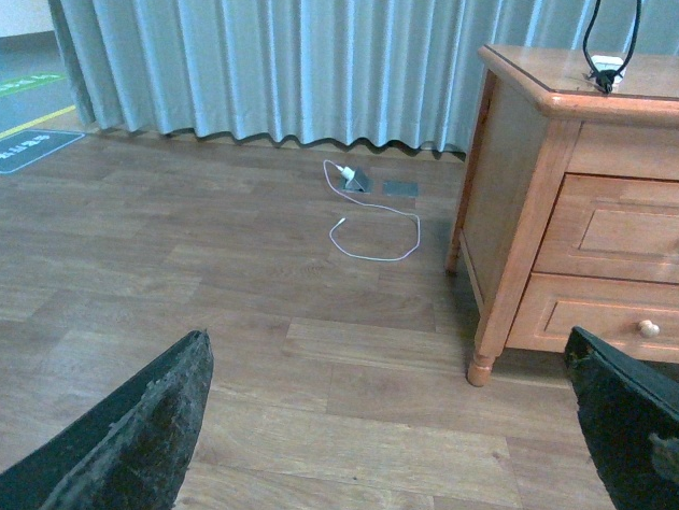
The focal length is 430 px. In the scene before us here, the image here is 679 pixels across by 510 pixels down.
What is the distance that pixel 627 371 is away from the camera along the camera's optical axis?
3.15 inches

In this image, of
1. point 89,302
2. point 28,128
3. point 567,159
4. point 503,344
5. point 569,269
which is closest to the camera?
point 567,159

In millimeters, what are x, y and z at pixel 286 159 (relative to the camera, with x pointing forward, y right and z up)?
(1655, -203, 365)

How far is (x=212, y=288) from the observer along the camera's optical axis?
982 mm

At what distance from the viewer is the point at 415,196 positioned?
1.440 meters

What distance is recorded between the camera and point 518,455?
653 mm

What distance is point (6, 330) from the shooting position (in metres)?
0.850

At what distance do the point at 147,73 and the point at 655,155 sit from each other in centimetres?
168.5

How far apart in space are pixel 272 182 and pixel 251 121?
16.51 inches

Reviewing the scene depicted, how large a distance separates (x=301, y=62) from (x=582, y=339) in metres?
1.665

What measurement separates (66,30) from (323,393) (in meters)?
1.720

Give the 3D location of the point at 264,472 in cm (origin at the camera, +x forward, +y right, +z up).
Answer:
(61.8, -11.0, -31.8)

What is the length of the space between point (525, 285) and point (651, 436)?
1.936 feet

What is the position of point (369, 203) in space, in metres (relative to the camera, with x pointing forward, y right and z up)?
(1.371, 0.096, 0.162)

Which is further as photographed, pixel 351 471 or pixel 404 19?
pixel 404 19

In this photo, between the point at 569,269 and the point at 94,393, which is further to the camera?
the point at 94,393

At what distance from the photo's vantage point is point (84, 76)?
1683 millimetres

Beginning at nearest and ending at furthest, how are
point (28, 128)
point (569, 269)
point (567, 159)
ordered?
point (567, 159)
point (569, 269)
point (28, 128)

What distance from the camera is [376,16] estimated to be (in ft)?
4.922

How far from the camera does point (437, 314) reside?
93.5 centimetres

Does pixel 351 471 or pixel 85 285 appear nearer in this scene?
pixel 351 471

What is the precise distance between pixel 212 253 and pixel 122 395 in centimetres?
106.8

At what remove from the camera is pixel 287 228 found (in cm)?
121.6
